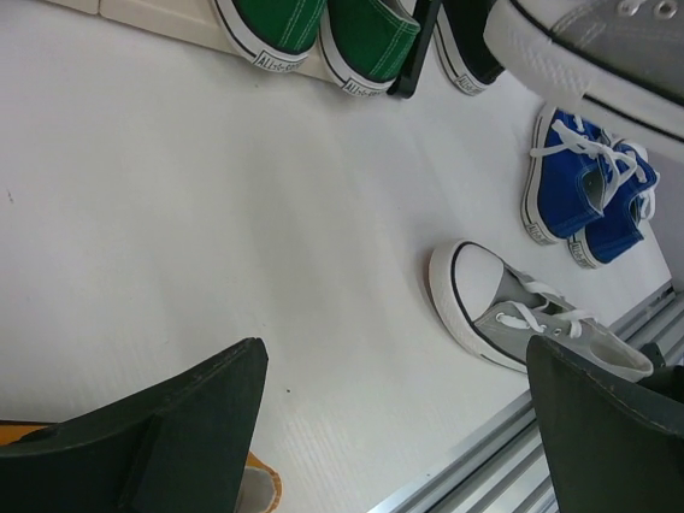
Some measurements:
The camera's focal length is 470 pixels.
Question: When handing tools across in bottom-to-top image order, which of the green shoe located at (367,34) or the grey shoe located at (490,305) passes over last? Answer in JSON.
Answer: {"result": "the green shoe"}

Question: If you tore the picture into two strips with a vertical tear separating the grey shoe located at (490,305) from the green shoe located at (367,34), which strip would the grey shoe located at (490,305) be on, the left or right strip? Answer in JSON.
Answer: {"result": "right"}

Question: With respect to the grey shoe located at (490,305), does a leftward slide of the gripper in the camera image move it away from it or toward it? Answer in JSON.
Answer: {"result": "away from it"}

